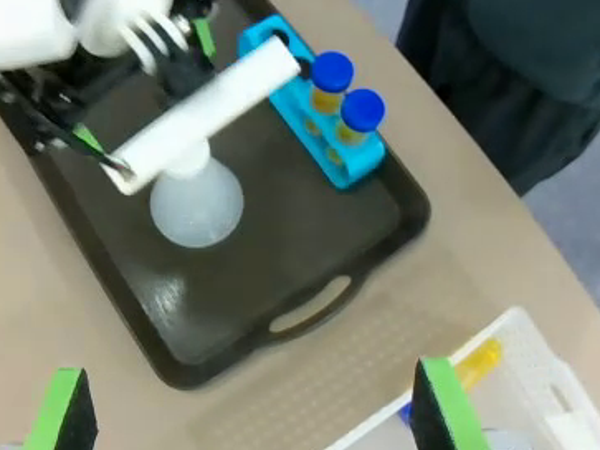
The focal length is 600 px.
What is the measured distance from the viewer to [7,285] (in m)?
0.514

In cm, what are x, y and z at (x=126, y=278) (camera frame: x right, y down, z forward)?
(-15.5, 4.9, 52.2)

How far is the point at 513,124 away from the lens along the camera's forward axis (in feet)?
2.345

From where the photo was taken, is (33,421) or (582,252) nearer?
(33,421)

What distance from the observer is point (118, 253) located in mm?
526

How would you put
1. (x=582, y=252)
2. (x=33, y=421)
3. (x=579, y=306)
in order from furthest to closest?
(x=582, y=252), (x=579, y=306), (x=33, y=421)

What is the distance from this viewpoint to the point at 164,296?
52.1 cm

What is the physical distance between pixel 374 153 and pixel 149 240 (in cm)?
21.6

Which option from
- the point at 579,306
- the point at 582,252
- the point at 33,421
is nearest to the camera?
the point at 33,421

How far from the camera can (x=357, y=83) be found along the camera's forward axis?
0.597 m

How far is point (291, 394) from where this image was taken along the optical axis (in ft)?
1.683

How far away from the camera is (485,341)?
0.476 m

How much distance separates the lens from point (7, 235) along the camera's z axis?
0.525m

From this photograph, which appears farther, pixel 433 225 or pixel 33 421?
pixel 433 225

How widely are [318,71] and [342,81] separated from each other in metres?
0.021

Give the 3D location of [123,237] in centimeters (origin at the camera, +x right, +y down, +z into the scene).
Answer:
(-16.1, 1.2, 53.1)

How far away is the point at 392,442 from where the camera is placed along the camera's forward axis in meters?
0.510

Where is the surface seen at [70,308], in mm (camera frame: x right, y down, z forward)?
(-208, 77, 514)

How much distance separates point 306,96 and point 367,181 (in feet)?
0.337

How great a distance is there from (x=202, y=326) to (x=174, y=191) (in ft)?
0.420

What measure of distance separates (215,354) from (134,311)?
8.0cm

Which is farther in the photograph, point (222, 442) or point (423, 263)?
point (423, 263)

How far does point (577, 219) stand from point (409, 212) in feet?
4.020
